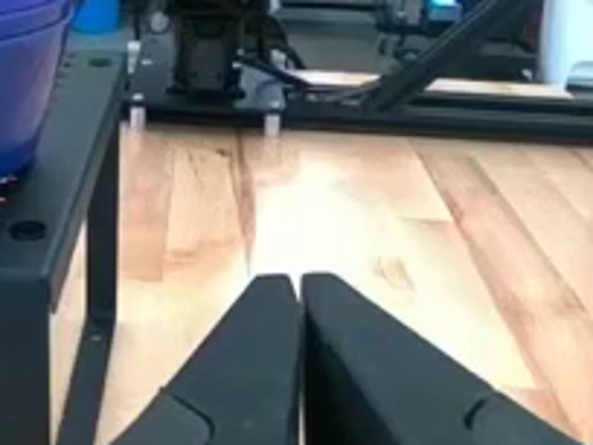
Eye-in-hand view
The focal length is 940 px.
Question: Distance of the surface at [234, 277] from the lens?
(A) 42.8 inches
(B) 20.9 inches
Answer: B

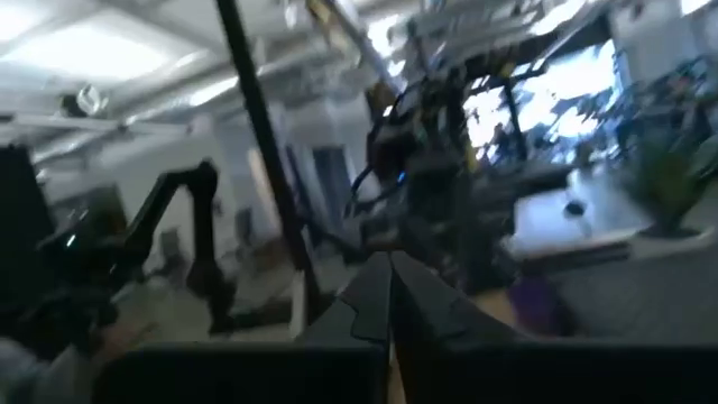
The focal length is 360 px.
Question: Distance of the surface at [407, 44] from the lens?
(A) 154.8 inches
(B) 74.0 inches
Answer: A

